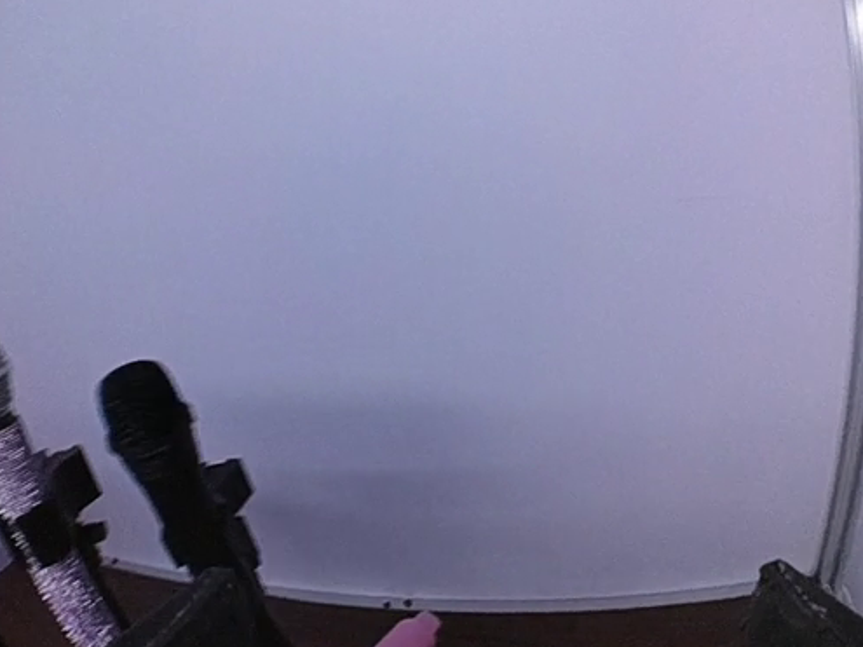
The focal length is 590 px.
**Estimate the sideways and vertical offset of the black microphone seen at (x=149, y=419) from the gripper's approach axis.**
left 17.3cm, then down 7.6cm

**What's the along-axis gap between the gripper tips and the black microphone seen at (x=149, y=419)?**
15.0cm

